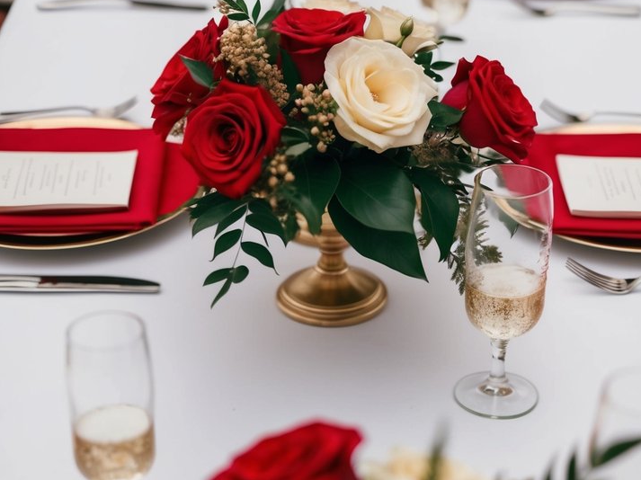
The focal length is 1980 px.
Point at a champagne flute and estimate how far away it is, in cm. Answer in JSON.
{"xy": [505, 280], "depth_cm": 171.9}
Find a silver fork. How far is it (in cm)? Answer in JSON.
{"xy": [629, 115], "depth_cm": 211.2}
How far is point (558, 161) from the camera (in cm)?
198.3
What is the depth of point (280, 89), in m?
1.70
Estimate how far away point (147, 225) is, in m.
1.90
